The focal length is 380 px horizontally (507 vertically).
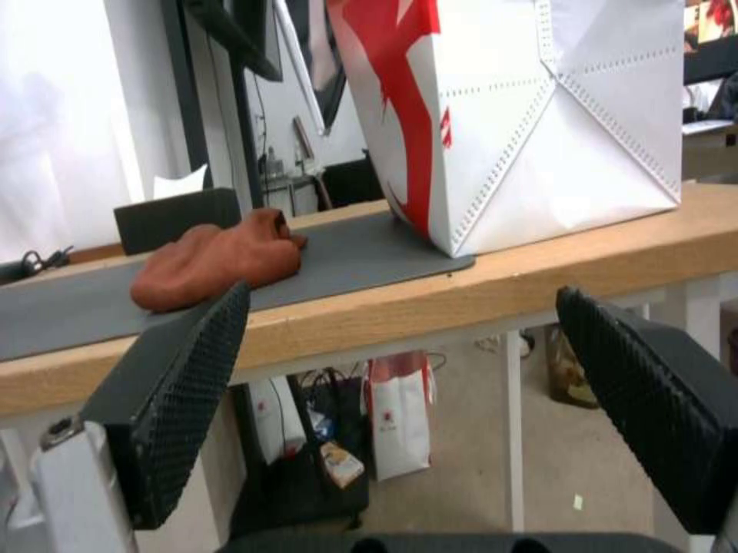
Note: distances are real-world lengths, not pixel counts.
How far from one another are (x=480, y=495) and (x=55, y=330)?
1.194m

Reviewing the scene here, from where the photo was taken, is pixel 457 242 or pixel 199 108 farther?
pixel 199 108

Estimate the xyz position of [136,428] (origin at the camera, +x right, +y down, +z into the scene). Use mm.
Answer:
(-42, 21, 67)

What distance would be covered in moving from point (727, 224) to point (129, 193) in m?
1.038

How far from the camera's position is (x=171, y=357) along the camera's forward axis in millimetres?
81

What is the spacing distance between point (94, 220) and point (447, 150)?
944 millimetres

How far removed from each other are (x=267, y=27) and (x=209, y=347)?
63.18 inches

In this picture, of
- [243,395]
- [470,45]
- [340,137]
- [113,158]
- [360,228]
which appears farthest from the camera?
[340,137]

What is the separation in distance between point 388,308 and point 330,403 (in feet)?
4.662

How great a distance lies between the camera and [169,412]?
0.247ft

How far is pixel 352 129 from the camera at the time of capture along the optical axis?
2.870m

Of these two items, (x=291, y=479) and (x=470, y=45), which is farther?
(x=291, y=479)

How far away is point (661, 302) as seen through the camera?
0.842 ft

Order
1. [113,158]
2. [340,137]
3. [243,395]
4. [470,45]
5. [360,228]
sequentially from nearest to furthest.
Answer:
[470,45] < [360,228] < [113,158] < [243,395] < [340,137]

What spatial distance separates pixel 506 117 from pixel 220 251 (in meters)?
0.244

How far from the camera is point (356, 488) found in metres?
1.199

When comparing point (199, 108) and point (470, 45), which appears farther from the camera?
point (199, 108)

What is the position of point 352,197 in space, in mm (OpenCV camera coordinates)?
(-129, -454, 2829)

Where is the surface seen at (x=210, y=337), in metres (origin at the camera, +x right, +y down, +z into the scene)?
(-0.040, 0.011, 0.093)

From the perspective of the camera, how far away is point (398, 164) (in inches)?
14.07

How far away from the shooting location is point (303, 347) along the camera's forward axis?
0.246m

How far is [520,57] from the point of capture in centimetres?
27.6

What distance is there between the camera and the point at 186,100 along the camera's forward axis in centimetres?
98.4
